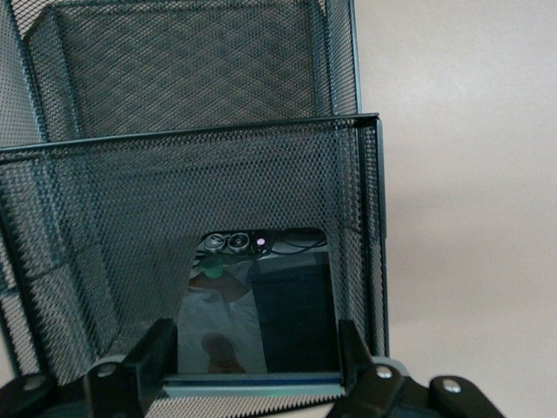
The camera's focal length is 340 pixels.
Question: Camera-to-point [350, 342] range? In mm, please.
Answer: roughly 129 mm

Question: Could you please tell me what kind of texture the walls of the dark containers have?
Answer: They have a fine mesh texture full of small holes.

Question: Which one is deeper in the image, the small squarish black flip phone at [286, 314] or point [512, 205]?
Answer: point [512, 205]

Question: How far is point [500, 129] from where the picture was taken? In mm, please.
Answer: roughly 384 mm

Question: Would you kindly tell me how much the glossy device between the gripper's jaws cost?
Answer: I'm sorry, but its price can't be told from the photo.

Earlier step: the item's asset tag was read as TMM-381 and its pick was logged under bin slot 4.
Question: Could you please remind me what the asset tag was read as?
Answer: It was TMM-381.

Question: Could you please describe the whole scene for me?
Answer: Two dark mesh containers stand one behind the other beside a plain, pale surface. In front of the nearer one is a squarish, glossy dark device with two round lenses near its top, its surface reflecting the surroundings. The black jaws of a gripper reach in from the bottom of the photo, one on each side of the device.

